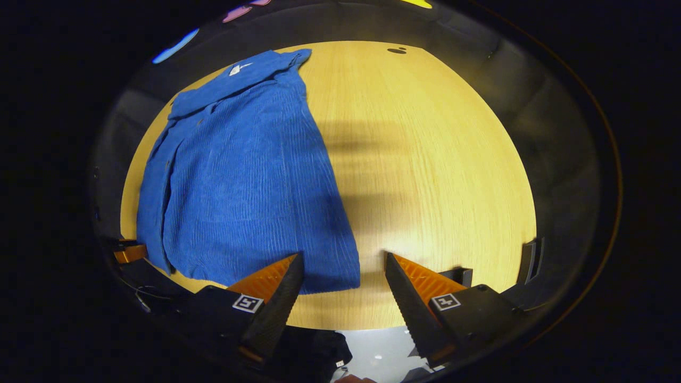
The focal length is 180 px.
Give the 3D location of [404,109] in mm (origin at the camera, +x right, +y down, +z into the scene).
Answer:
(88, -137, 200)

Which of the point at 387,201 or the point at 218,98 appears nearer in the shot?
the point at 387,201

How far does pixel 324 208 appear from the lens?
15.7 cm

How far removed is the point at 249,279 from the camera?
95mm

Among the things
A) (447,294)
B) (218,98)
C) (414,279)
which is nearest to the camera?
(447,294)

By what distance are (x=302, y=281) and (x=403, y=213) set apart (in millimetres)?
119

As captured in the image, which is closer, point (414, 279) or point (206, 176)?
point (414, 279)

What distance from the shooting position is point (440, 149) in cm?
17.7

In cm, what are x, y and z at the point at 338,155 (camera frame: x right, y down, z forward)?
(-0.4, -4.9, 18.0)

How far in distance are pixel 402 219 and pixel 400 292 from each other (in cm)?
7.7

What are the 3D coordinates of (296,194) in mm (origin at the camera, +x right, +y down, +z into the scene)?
(-43, -1, 158)

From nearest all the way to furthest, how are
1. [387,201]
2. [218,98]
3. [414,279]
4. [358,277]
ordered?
[414,279] < [358,277] < [387,201] < [218,98]

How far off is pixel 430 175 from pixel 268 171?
0.174 m

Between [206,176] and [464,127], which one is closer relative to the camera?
[206,176]

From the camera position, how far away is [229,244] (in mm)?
143

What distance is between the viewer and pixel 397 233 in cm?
15.1

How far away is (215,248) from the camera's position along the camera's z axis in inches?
5.53

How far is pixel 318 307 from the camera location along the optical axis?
0.433ft

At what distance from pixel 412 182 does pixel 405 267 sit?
9.7 centimetres

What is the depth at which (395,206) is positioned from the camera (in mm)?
159

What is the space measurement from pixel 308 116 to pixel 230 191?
140 mm

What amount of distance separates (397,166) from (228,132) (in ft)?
0.767

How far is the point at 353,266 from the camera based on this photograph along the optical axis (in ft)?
0.459
